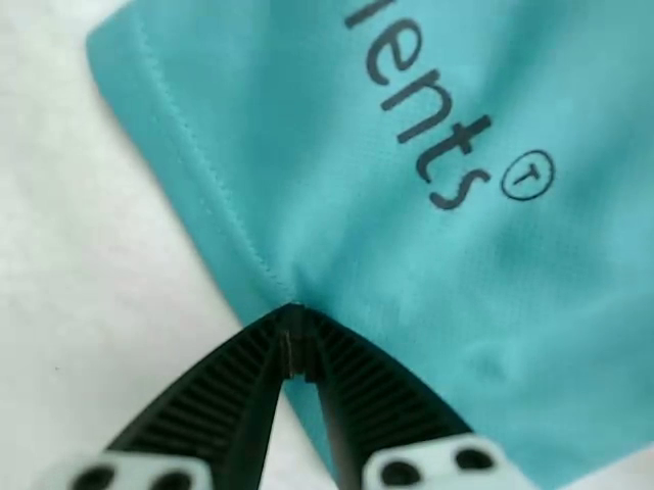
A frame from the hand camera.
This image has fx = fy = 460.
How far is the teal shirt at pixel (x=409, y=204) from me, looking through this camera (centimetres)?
11.0cm
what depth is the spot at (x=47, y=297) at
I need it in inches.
5.1in
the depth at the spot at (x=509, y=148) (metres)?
0.106m
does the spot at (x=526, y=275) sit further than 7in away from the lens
no
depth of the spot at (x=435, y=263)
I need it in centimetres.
11.8cm
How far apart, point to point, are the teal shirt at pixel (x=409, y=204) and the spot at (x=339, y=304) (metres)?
0.032m
